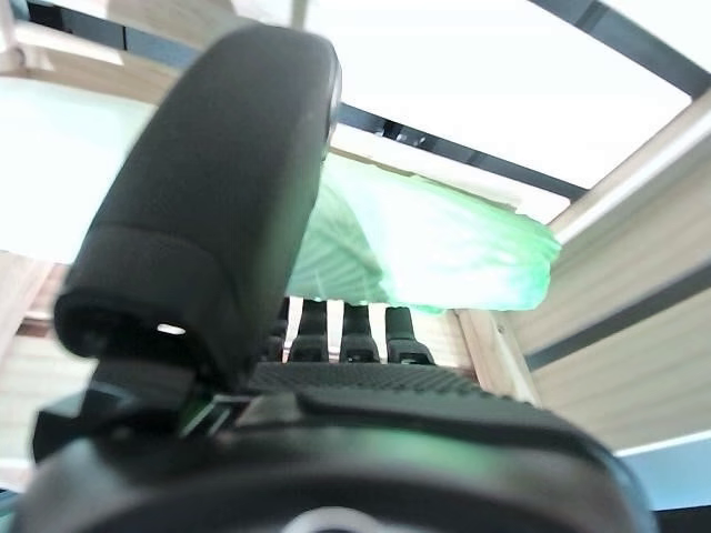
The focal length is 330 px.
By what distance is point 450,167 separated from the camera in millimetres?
200

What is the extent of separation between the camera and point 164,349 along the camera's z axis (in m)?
0.058

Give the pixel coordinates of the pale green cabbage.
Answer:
(432, 245)

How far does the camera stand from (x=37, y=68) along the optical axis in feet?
0.480

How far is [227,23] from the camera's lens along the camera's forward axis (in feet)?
0.460

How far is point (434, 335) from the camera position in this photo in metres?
0.290

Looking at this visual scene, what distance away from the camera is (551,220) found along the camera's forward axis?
231 mm

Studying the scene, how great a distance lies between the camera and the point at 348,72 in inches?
6.21
